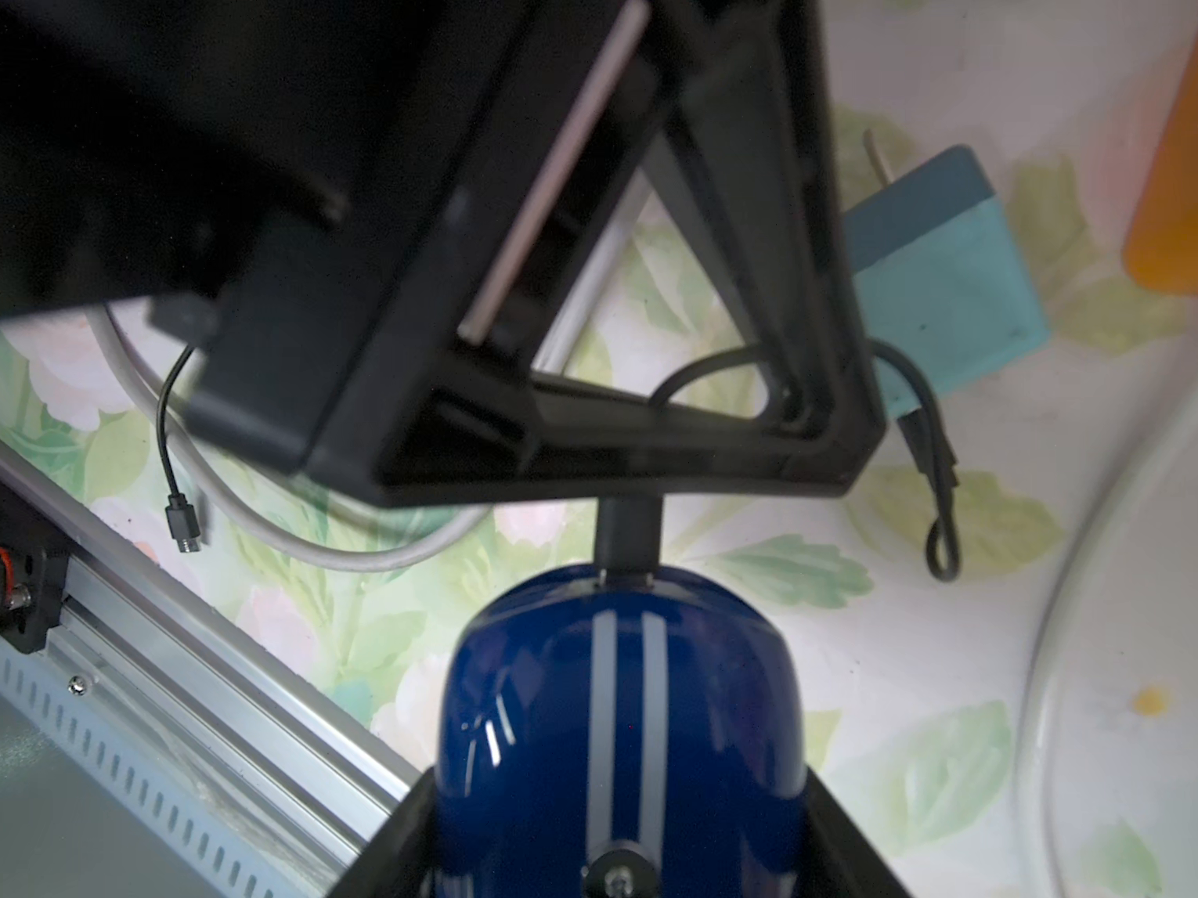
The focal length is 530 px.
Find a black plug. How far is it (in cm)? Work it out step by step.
Location: (183, 522)
Opposite edges: (175, 492), (190, 552)
Apparent span = √((190 − 175)² + (552 − 492)²) = 62 px
Real span ≈ 2.5 cm
Depth = focal length × real span ÷ apparent span = 530 × 2.5 ÷ 62 = 21.4 cm
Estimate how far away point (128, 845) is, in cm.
27.9
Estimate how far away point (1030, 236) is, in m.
0.131
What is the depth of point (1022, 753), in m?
0.153
